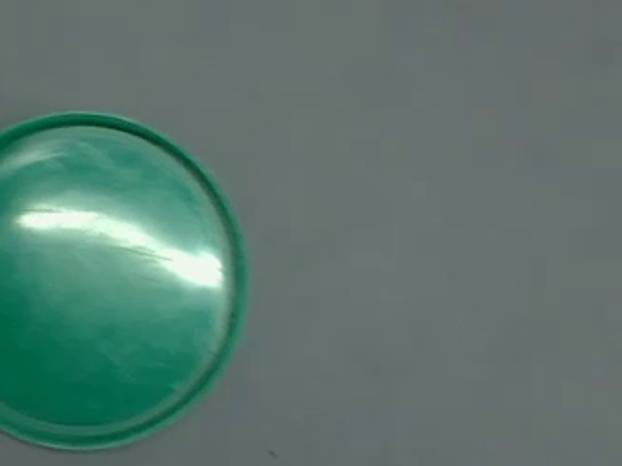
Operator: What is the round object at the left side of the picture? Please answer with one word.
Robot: Lid
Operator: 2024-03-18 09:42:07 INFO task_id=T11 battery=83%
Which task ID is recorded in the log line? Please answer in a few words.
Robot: Task ID T11
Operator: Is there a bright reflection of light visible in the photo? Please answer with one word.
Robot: Yes
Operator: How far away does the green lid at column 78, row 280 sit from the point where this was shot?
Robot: 29.6 centimeters
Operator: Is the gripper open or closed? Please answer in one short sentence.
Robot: The gripper is not visible in this photo, so its state cannot be determined.
